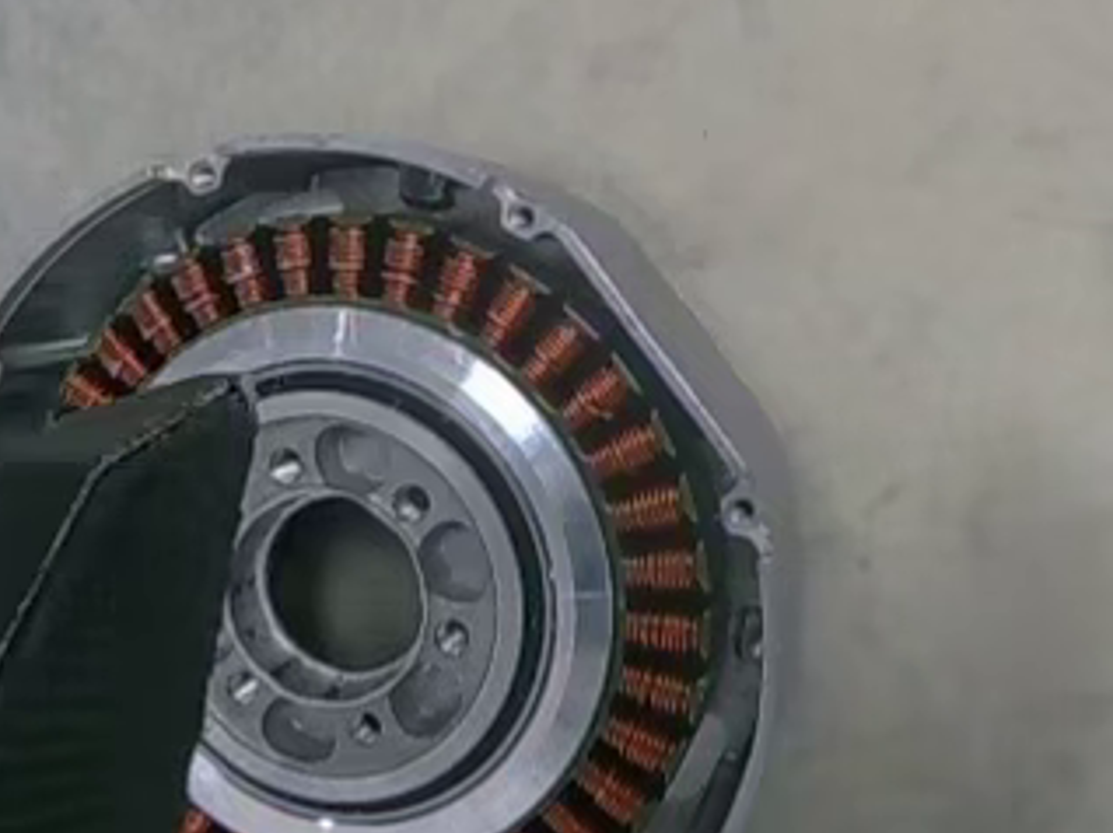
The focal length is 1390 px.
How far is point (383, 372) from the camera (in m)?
0.136
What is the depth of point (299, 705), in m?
0.144
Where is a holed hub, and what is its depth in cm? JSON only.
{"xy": [362, 589], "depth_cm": 14.5}
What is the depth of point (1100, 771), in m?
0.128
